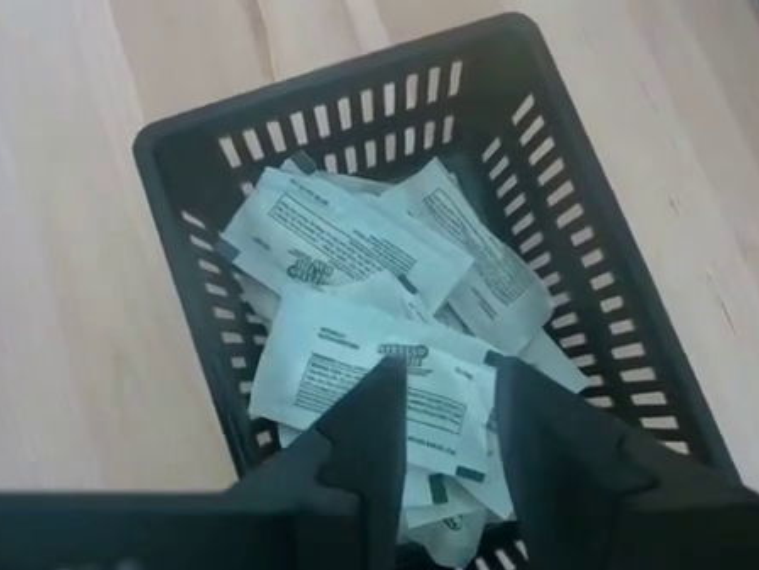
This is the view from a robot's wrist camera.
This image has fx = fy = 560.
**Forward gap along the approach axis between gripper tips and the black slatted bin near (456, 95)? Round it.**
Approx. 9 centimetres.

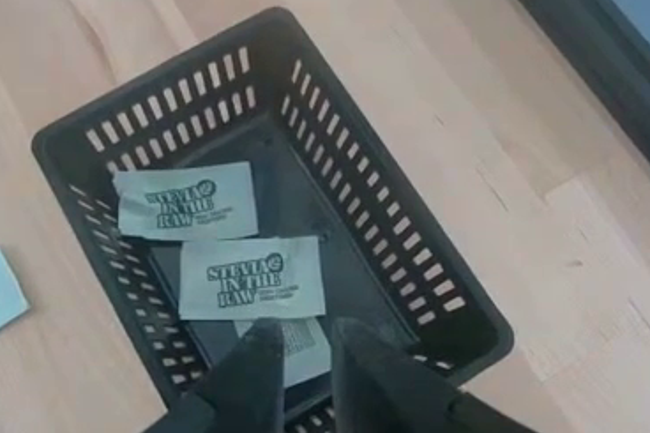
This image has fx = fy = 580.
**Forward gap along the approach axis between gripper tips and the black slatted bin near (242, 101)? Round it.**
Approx. 17 centimetres.

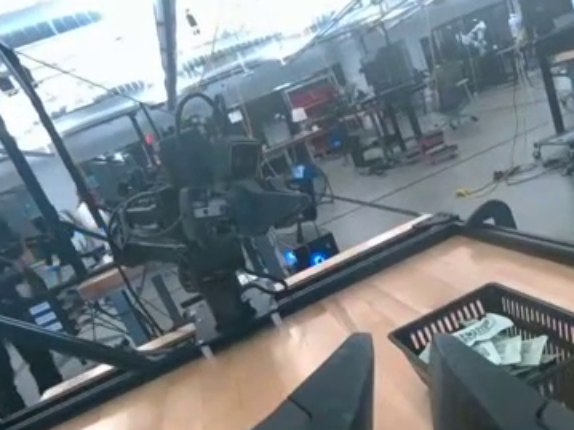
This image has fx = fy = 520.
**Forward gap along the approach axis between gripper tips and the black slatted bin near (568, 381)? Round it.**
Approx. 20 centimetres.

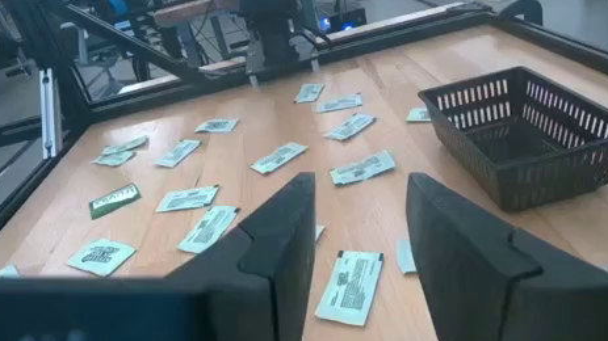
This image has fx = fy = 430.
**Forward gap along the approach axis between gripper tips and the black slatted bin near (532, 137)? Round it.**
Approx. 28 centimetres.

